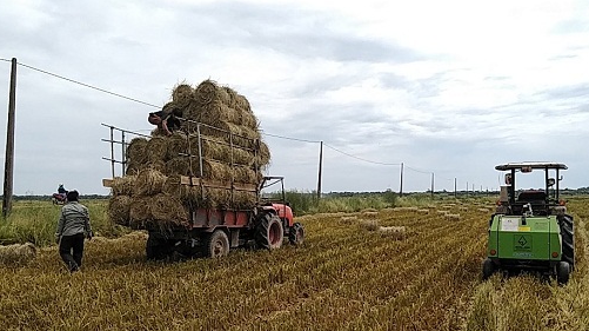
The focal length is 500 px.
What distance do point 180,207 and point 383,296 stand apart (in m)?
4.36

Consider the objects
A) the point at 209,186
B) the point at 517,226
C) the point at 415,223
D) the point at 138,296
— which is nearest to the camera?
the point at 138,296

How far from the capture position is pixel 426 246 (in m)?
13.0

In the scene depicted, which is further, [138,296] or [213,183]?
[213,183]

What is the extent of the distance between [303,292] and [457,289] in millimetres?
2451

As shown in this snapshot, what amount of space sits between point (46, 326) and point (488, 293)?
5934 mm

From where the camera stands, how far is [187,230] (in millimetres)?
10274

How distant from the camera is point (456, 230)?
1808cm

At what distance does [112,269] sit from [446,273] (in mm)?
6205

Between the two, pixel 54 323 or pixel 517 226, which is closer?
pixel 54 323

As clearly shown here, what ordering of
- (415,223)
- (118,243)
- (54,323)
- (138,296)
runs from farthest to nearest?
(415,223)
(118,243)
(138,296)
(54,323)

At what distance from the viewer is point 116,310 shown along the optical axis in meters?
6.18

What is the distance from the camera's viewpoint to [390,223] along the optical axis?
2187 cm

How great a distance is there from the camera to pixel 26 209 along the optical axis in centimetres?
1588

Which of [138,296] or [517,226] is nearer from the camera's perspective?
[138,296]

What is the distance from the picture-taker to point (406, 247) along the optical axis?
12.9 metres

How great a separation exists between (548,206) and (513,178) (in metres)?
0.87

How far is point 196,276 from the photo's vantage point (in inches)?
338

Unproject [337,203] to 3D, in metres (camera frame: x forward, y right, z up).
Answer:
(33.65, 2.94, -2.56)

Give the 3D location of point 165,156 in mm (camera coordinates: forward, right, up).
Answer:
(10488, -2685, 185)

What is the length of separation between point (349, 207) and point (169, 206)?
1006 inches

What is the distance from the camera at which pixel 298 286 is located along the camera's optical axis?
315 inches

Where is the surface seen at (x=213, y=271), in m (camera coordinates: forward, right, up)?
(9.03, -1.47, -1.93)
